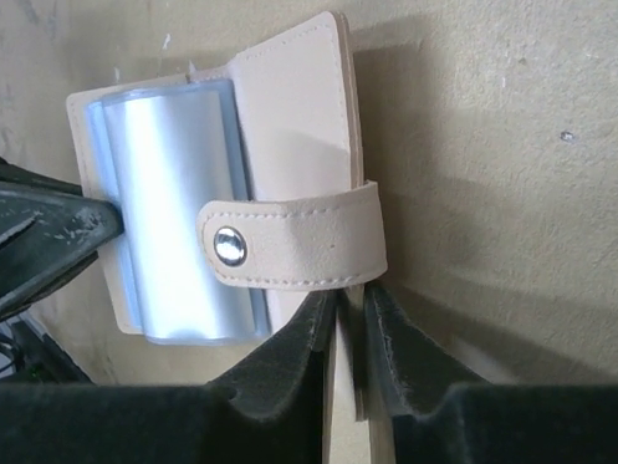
What depth does the camera see the spot at (152, 249) at in mm? Reply in plain English.
Answer:
The distance from the camera to the spot at (152, 249) is 204mm.
Compute the depth of the spot at (420, 161) in camera coordinates. Measure in mm. Reply in plain English.
Answer:
The distance between the lens and the spot at (420, 161) is 140mm.
Between the spot at (476, 271) and the spot at (42, 91), how far is it in mm? Reply in plain English.
Answer:
Going straight from the spot at (42, 91) to the spot at (476, 271) covers 323mm.
What's the distance from my viewpoint to the spot at (42, 91) in mm? Reply in plain English.
Answer:
The estimated depth of the spot at (42, 91) from the camera is 357mm.
What's farther from the viewpoint: the spot at (476, 271) or the spot at (209, 108)? Reply in plain English.
Answer:
Ranking the spot at (476, 271) and the spot at (209, 108) by depth, the farther comes out as the spot at (209, 108).
Can you measure the spot at (142, 34) to the spot at (356, 27) in mm? Reply in plain English.
Answer:
The vector from the spot at (142, 34) to the spot at (356, 27) has a length of 130mm.
whether the spot at (356, 27) is farther from the viewer than the spot at (142, 34)
Write 1 for yes and 0 for no.
Answer:
0
